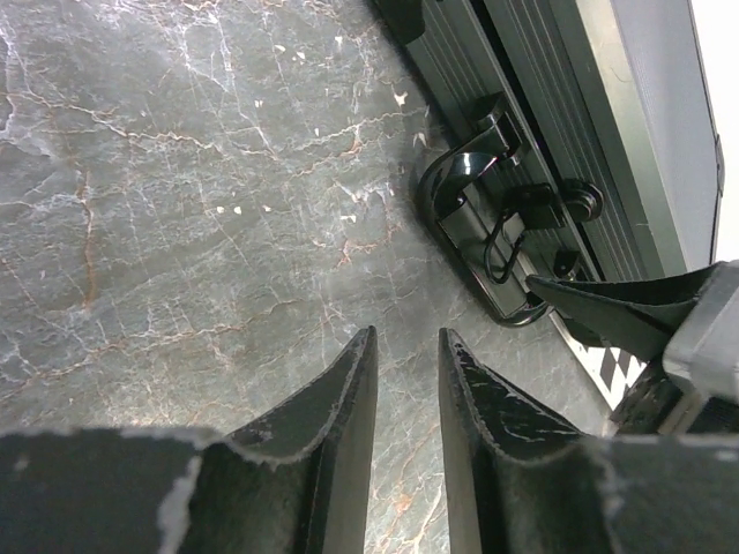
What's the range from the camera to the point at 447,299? It's roughly 11.6in from the lens.
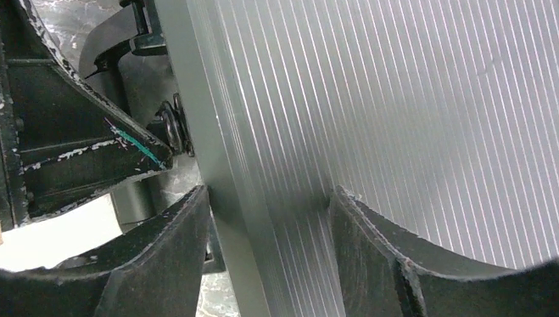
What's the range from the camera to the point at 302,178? It's roughly 5.9in from the lens.
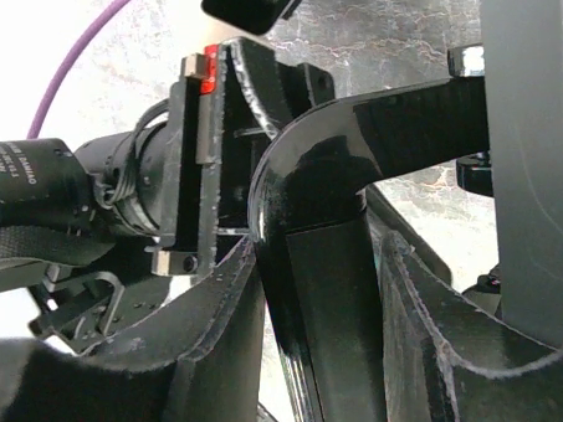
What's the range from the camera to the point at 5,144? It's roughly 9.6in from the lens.
